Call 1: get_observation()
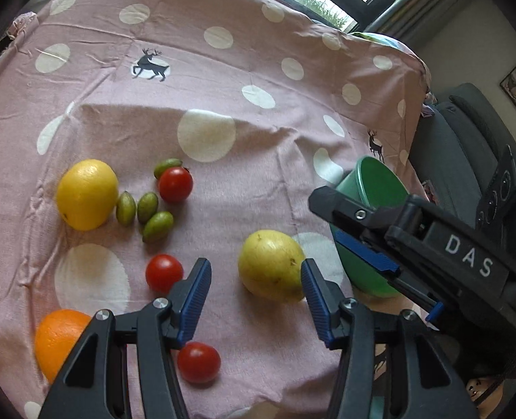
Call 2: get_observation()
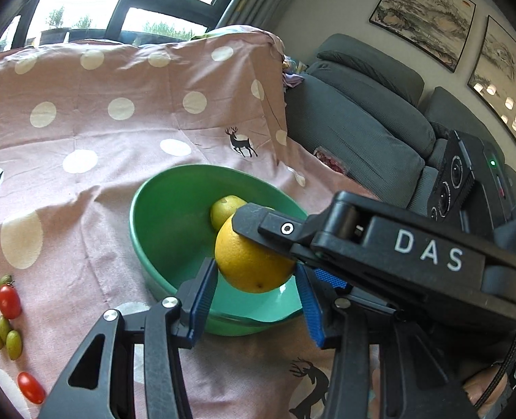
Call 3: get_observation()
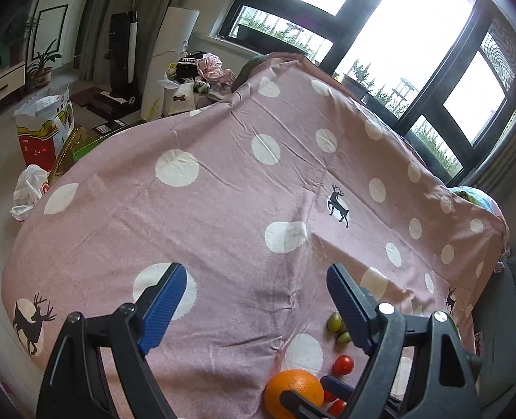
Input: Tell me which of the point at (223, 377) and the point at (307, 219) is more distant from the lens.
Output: point at (307, 219)
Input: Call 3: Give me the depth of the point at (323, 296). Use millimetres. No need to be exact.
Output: 272
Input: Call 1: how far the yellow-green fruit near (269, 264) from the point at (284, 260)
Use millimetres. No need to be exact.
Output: 10
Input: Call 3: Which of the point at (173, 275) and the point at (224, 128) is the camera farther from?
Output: point at (224, 128)
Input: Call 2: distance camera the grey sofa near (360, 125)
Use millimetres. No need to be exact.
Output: 654
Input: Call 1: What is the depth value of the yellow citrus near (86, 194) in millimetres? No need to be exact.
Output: 106
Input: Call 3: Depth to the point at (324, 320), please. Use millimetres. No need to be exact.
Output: 247
